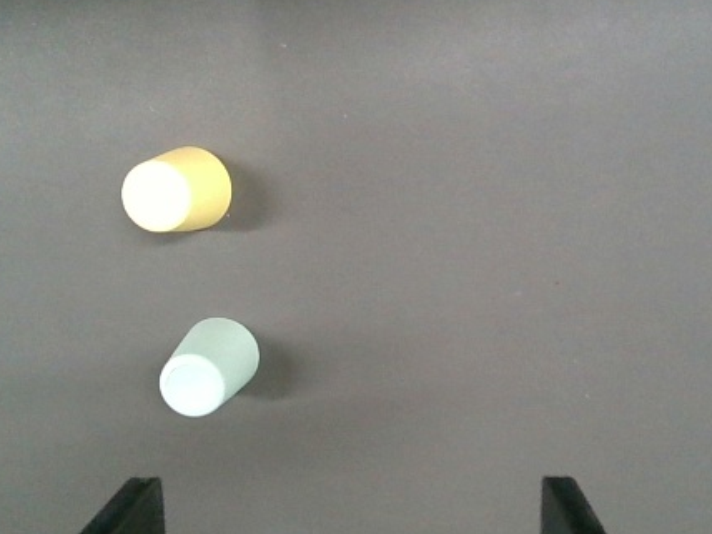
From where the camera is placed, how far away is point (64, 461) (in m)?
0.669

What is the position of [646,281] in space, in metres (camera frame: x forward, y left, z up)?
(0.585, -0.270, -0.014)

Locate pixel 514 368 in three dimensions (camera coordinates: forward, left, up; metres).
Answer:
(0.612, -0.153, -0.098)

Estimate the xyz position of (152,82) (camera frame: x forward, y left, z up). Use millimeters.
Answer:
(585, 182, 165)

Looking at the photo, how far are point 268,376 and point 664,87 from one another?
17.72 inches

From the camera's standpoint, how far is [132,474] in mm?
666

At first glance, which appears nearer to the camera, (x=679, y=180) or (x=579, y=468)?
(x=679, y=180)

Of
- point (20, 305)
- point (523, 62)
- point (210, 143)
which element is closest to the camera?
point (523, 62)

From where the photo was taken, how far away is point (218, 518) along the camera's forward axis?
669 mm

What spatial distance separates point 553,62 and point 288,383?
1.262 ft

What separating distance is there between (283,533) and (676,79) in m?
0.577

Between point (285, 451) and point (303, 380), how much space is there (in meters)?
0.079

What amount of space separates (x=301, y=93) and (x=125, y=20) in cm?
16.8

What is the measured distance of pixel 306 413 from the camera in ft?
2.092

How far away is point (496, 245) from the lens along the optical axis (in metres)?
0.590

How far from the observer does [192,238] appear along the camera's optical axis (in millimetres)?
611

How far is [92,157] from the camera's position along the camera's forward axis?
603 mm

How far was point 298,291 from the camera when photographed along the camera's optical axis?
61.4 centimetres

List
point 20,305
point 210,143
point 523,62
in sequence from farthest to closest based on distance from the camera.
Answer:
point 20,305 > point 210,143 > point 523,62

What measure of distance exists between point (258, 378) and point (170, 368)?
109 millimetres

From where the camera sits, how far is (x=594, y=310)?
59.4 centimetres

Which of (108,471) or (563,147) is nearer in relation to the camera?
(563,147)
